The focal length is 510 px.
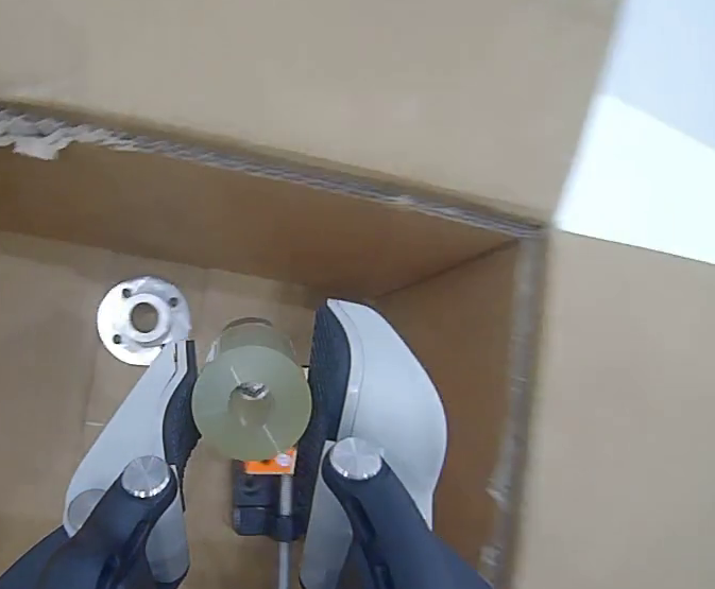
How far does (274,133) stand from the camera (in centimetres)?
18.4

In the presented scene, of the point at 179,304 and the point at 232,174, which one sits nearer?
the point at 232,174

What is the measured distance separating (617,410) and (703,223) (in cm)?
33.5

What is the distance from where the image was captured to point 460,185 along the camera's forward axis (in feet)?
0.669

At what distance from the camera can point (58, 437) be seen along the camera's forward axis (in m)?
0.286

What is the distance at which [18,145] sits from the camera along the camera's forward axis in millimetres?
179

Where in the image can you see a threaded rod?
(284, 572)

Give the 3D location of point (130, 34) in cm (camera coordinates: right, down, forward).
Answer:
(-7.6, -8.7, 16.8)

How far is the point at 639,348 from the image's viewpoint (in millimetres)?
234

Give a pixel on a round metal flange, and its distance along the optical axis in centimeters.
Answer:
(145,319), 31.1 centimeters

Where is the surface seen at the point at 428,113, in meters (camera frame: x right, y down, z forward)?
(0.025, -0.062, 0.197)

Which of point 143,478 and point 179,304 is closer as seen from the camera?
point 143,478

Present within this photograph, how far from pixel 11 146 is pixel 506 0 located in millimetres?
192

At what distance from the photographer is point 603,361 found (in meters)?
0.229

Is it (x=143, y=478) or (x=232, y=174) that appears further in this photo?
(x=232, y=174)

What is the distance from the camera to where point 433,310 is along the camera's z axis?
0.290 m

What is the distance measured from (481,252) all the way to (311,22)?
0.408 ft

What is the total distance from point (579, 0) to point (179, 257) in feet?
0.768

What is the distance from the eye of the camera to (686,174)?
0.492 m

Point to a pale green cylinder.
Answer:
(250, 404)
